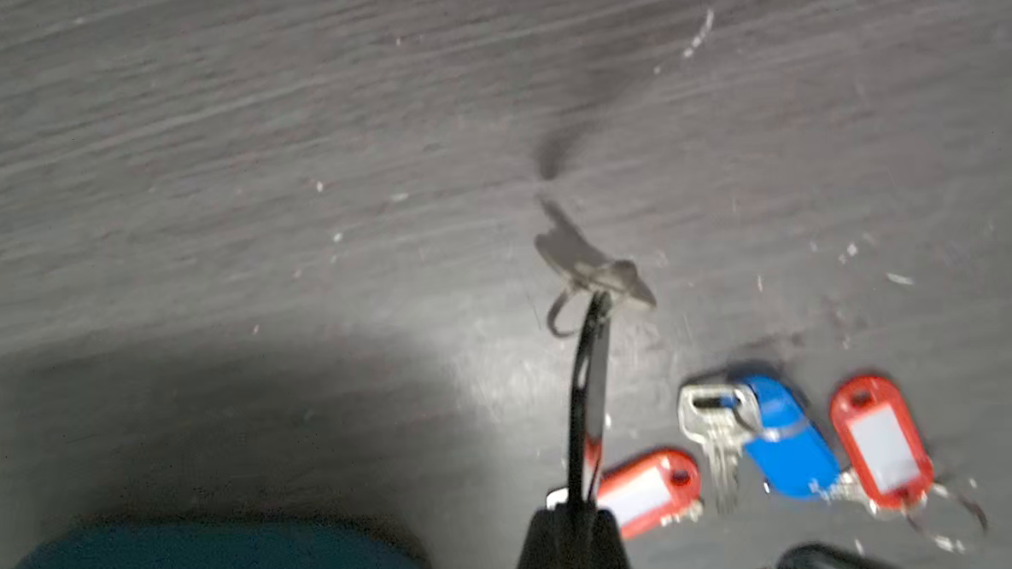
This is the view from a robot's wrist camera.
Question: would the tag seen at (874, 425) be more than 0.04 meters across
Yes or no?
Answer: No.

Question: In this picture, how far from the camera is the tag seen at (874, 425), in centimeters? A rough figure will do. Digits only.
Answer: 18

